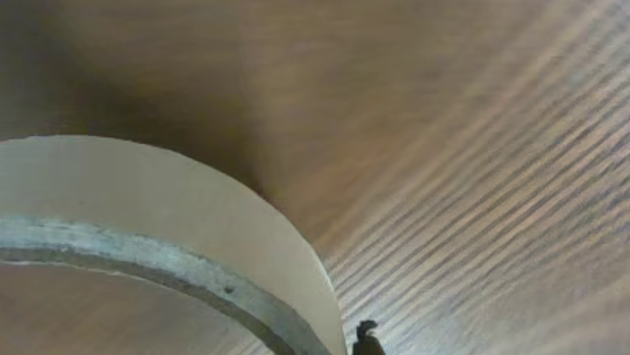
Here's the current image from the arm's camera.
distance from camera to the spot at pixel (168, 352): 0.144 metres.
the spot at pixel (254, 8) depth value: 0.090 metres.
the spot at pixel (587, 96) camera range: 0.084 metres.
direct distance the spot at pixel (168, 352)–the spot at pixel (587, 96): 0.124 metres.
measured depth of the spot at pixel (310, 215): 0.109 metres.
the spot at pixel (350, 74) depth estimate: 0.092 metres.
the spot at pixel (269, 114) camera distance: 0.099 metres.
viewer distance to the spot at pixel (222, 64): 0.096 metres.
